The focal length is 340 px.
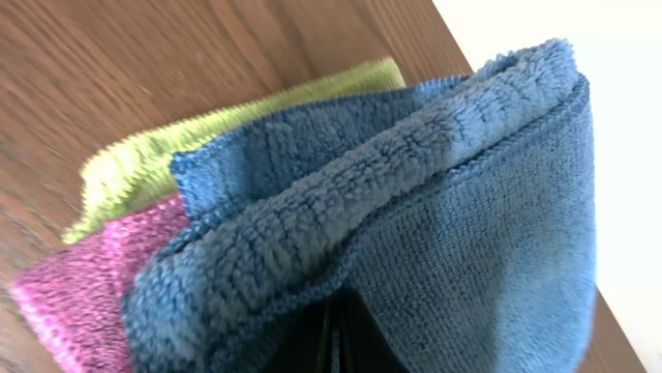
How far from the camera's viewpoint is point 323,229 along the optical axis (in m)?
0.08

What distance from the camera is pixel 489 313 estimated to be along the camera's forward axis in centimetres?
11.6

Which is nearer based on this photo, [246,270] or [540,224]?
[246,270]

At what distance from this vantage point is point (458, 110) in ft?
0.34

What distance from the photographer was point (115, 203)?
0.403 feet

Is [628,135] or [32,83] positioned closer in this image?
[32,83]

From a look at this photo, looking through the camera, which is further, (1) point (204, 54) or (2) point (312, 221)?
(1) point (204, 54)

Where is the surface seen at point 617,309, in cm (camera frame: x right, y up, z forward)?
(31.7, -13.6, 37.2)

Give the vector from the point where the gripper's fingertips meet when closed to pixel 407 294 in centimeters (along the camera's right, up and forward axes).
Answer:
(2.3, 0.2, 0.5)

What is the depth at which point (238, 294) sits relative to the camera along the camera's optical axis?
76 millimetres

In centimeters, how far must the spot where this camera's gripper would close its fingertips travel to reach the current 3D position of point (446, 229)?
4.3

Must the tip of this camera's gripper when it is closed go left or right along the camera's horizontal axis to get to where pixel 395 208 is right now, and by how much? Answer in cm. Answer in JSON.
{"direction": "right", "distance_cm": 1.9}

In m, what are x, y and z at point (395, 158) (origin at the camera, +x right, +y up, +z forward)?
(0.017, 0.008, 0.095)

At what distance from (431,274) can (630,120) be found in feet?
0.84

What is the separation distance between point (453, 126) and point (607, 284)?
0.38 meters

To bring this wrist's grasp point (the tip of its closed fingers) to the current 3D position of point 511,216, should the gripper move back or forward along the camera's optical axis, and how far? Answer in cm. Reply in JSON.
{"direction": "forward", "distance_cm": 2.2}

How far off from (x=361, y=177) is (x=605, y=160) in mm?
292

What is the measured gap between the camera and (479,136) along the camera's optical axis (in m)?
0.11

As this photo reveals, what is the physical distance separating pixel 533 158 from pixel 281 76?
5.05 inches

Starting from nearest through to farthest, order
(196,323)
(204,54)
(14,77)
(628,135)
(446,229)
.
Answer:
(196,323), (446,229), (14,77), (204,54), (628,135)

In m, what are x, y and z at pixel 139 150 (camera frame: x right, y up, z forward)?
(-0.074, 0.014, 0.126)

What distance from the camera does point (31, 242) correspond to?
12.5 centimetres

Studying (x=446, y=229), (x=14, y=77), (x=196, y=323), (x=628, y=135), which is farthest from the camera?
(x=628, y=135)

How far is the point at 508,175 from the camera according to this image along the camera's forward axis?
0.374 feet

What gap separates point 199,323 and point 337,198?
4.3 cm

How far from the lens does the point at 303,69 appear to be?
0.622 feet

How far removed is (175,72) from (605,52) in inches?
11.06
